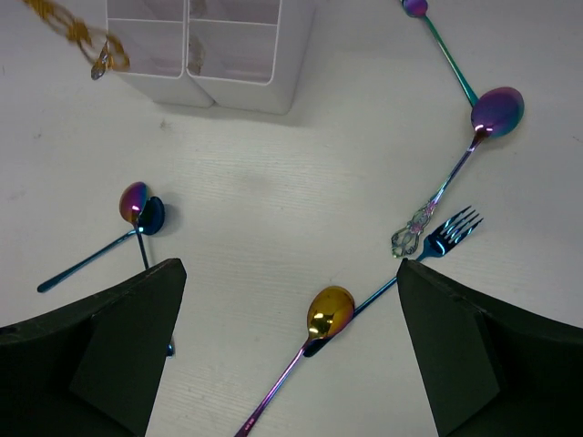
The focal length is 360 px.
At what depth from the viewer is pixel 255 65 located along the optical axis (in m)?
0.394

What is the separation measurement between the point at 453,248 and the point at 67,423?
1.091ft

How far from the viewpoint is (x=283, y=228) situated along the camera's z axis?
1.251 ft

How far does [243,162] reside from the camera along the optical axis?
0.404 meters

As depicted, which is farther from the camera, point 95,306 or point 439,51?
point 439,51

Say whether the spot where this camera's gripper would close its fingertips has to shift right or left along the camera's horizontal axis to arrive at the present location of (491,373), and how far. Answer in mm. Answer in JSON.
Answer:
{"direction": "right", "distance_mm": 45}

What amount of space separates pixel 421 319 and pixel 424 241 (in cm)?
24.0

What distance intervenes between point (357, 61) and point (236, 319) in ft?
1.006

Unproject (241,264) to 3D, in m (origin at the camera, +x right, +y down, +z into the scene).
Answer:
(-0.050, 0.051, 0.386)

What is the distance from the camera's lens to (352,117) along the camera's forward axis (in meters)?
0.382

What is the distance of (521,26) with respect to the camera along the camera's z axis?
354mm

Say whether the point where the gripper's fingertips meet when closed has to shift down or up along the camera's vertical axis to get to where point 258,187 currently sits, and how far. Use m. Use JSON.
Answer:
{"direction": "up", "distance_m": 0.054}

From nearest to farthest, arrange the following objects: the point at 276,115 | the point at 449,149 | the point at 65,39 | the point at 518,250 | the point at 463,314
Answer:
1. the point at 463,314
2. the point at 518,250
3. the point at 449,149
4. the point at 276,115
5. the point at 65,39

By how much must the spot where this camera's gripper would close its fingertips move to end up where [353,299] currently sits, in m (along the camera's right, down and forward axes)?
(0.064, 0.061, 0.203)

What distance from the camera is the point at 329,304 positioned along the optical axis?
0.345m

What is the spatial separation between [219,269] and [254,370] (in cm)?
11.0

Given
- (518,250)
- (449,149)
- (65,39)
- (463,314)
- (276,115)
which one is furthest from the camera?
(65,39)

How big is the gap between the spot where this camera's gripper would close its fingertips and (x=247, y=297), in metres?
0.242

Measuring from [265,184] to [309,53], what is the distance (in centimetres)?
15.8

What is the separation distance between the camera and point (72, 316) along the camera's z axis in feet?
0.281

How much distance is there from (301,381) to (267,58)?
33.1cm

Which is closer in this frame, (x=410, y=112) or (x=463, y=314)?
(x=463, y=314)

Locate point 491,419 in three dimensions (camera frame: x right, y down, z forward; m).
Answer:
(0.045, 0.045, 0.079)

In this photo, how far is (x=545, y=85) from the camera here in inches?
13.43

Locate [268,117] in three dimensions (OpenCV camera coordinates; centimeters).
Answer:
(-2.3, -11.2, 40.5)

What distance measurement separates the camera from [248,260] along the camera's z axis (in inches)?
15.15

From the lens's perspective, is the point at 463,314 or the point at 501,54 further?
the point at 501,54
